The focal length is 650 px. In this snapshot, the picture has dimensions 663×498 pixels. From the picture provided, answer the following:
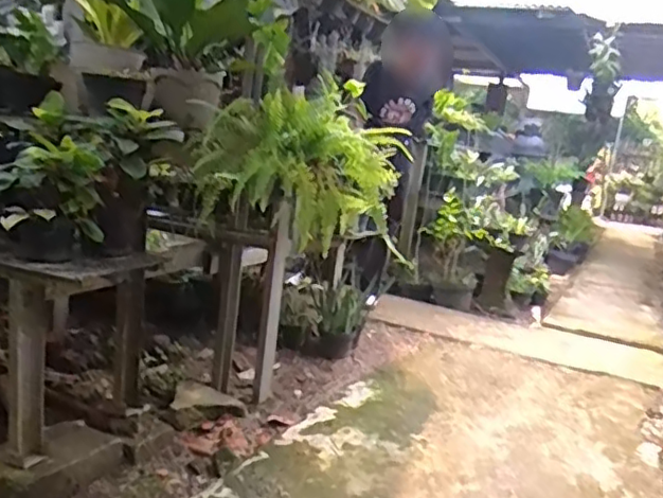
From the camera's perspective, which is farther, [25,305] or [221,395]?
[221,395]

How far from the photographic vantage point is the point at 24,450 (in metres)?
1.601

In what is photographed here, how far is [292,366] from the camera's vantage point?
2.571 metres

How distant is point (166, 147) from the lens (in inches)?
69.50

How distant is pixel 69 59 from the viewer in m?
2.448

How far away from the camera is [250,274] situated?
2.499 metres

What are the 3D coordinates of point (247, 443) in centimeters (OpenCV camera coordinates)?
(-27.0, 62.4, 207.1)

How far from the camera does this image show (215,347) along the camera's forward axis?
2.628m

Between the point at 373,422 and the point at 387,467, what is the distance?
0.308 m

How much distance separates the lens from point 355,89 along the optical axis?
2.792 metres

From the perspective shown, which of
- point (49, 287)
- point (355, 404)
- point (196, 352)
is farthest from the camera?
point (196, 352)

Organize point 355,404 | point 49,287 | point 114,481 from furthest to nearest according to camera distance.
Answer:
point 355,404 > point 114,481 > point 49,287

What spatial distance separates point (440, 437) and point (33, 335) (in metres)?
1.288

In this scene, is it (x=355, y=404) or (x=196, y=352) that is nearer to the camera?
(x=355, y=404)

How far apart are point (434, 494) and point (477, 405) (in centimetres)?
73.1

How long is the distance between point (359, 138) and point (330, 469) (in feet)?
3.222

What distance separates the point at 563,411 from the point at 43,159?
2047 millimetres

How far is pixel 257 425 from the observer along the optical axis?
7.186 ft

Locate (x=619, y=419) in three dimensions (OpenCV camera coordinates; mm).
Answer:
(1112, 657, 2495)

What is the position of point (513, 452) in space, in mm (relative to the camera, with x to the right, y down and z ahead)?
(585, 656, 2077)

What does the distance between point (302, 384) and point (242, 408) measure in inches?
11.85

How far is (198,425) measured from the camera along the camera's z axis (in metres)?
2.089

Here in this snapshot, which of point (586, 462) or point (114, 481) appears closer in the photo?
point (114, 481)
